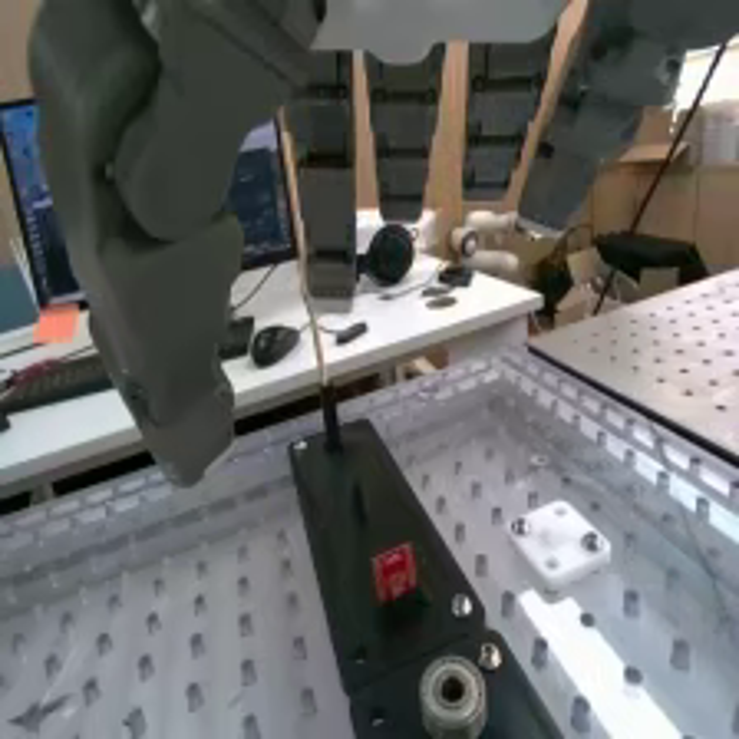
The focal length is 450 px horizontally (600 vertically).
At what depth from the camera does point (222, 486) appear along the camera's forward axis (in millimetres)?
344

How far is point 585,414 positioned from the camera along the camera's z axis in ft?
1.12

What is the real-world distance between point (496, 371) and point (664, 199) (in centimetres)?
276.5

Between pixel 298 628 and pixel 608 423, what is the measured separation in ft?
0.78

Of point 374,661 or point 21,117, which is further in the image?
point 21,117

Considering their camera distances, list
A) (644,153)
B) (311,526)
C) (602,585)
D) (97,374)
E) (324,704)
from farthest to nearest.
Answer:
(644,153) → (97,374) → (311,526) → (602,585) → (324,704)

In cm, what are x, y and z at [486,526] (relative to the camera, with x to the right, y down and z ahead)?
(6.5, 6.9, 26.2)

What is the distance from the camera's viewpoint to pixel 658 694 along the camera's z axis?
0.566ft

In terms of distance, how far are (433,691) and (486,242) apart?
9.216 ft

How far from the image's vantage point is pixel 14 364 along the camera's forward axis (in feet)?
3.33

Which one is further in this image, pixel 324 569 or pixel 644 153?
pixel 644 153

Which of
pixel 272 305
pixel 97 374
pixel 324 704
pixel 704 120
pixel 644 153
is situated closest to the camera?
pixel 324 704

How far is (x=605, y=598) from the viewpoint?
209mm

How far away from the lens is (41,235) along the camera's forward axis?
915 millimetres

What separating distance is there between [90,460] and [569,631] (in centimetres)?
65.1

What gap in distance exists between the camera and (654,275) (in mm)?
2250

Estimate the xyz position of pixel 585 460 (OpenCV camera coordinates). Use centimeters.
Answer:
(13.8, 4.5, 29.4)

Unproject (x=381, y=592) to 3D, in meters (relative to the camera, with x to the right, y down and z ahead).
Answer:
(0.003, 0.080, 0.212)

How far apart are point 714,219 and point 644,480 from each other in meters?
2.73

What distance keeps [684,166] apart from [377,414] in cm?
281.7

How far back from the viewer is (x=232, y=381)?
710 mm

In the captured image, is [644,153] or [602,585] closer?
[602,585]

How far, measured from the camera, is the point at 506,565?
235 mm
